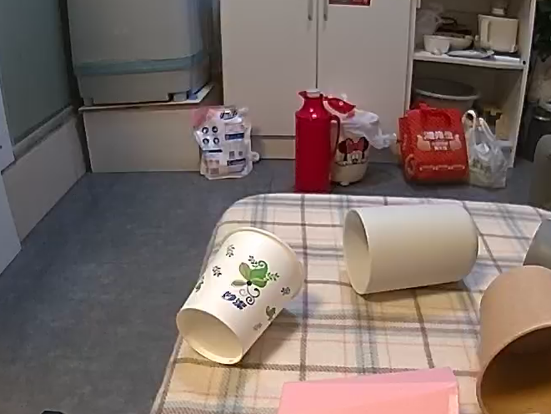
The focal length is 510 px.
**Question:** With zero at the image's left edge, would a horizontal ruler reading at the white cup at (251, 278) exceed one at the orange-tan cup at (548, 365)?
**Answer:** no

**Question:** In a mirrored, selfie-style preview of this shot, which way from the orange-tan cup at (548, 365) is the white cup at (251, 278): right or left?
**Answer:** right

